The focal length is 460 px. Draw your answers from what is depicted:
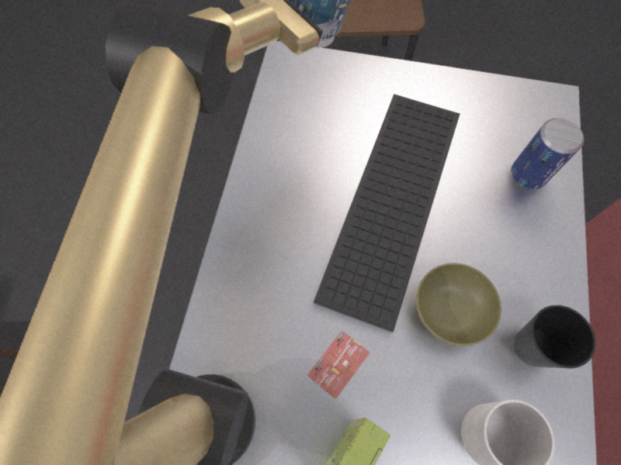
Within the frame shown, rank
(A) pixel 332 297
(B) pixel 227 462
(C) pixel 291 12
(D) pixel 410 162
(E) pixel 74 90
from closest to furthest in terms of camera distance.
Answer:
(B) pixel 227 462 < (C) pixel 291 12 < (A) pixel 332 297 < (D) pixel 410 162 < (E) pixel 74 90

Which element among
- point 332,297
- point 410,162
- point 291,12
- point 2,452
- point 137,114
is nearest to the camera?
point 2,452

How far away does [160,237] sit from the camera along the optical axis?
0.366m

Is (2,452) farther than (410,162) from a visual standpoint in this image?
No

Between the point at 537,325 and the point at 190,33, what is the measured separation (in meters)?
0.620

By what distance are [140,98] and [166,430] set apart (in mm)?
298

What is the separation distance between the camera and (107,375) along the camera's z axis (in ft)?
0.946

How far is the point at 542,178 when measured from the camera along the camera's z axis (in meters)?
0.772

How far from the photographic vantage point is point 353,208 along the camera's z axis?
77.9 cm

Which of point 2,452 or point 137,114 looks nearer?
point 2,452

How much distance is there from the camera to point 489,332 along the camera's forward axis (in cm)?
67.1

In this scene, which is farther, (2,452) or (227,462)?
(227,462)

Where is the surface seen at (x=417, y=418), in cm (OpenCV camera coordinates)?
(15.3, 26.8, 66.2)

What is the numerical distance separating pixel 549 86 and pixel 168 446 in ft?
2.984

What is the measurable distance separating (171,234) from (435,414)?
128.2 cm

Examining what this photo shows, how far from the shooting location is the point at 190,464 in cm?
43.5

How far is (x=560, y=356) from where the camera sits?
0.673m

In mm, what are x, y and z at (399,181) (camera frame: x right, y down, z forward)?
(154, -88, 800)

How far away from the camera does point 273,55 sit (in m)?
0.929

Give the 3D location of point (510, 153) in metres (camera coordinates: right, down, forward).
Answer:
(0.364, -0.145, 0.841)

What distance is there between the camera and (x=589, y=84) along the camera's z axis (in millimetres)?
2006

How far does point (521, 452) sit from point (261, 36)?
64.9 centimetres

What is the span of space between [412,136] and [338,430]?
20.04 inches
